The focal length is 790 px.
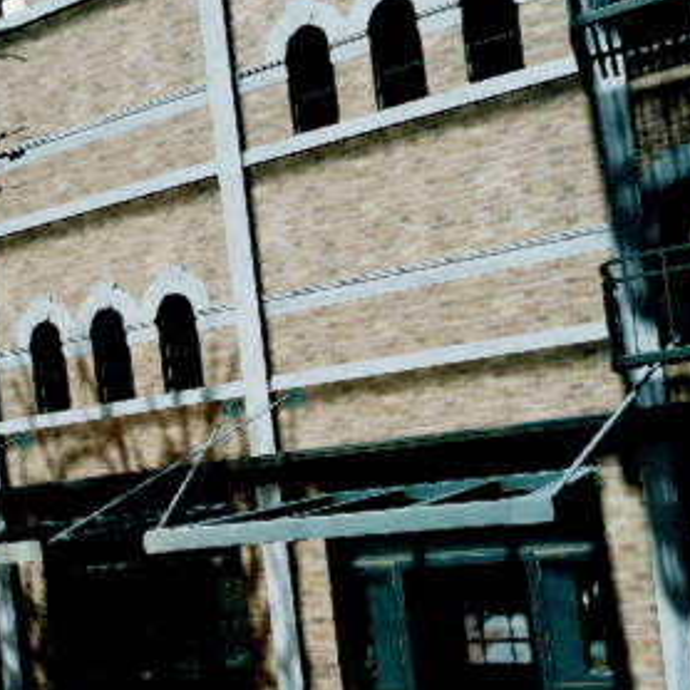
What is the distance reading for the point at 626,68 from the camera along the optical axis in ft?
24.1

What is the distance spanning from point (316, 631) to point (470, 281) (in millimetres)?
4076

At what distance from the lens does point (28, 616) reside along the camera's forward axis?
9.98 metres

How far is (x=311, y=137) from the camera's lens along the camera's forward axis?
8.79 m

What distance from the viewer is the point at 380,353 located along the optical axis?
8.35m

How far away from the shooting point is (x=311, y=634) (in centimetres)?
840

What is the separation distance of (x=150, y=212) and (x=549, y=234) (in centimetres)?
468

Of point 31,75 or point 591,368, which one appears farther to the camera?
point 31,75

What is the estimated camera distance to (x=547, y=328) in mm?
7689

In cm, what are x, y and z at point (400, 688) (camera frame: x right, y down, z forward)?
(60, 368, 807)

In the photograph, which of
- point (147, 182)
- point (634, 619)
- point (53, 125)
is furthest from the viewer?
point (53, 125)

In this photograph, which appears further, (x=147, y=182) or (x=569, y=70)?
(x=147, y=182)

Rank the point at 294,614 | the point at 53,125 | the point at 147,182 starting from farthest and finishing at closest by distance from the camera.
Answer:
1. the point at 53,125
2. the point at 147,182
3. the point at 294,614

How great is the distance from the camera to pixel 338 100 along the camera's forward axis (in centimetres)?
879

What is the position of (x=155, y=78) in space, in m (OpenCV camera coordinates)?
(-2.20, -3.03, 9.77)

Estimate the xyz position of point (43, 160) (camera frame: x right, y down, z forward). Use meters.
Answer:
(-3.75, -2.23, 10.37)

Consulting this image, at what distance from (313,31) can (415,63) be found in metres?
1.28

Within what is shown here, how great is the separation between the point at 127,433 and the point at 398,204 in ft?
13.7

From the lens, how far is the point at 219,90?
362 inches

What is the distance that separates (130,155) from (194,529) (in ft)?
18.6

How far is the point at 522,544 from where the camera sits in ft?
25.5

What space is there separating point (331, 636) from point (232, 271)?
13.6 feet

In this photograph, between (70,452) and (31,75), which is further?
(31,75)
